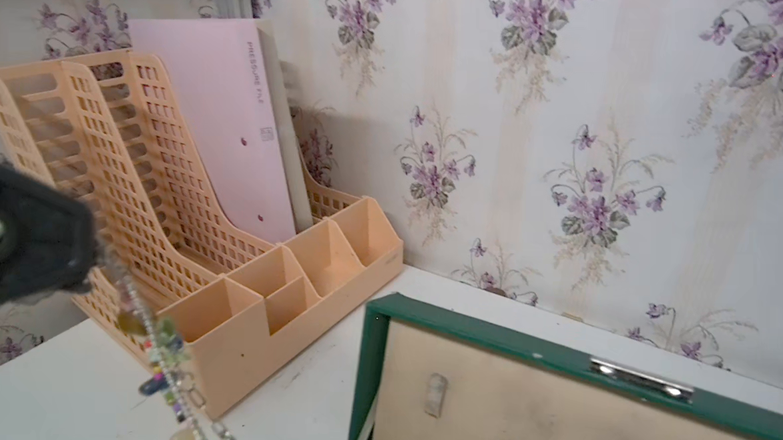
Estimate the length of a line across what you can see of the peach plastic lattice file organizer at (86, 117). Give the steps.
Real span ≈ 41.8 cm
Edges: (93, 53), (316, 337)
Span in pixels = √((316 - 93)² + (337 - 53)²) = 361 px
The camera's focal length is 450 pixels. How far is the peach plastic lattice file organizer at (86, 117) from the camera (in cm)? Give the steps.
Depth = focal length · real span / span in pixels = 450 · 41.8 / 361 = 52.1 cm
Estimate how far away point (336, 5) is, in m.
0.606
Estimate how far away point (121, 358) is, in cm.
51.0
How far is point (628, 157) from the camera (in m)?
0.471
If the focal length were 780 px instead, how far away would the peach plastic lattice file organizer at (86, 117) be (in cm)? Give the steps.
Depth = focal length · real span / span in pixels = 780 · 41.8 / 361 = 90.3 cm
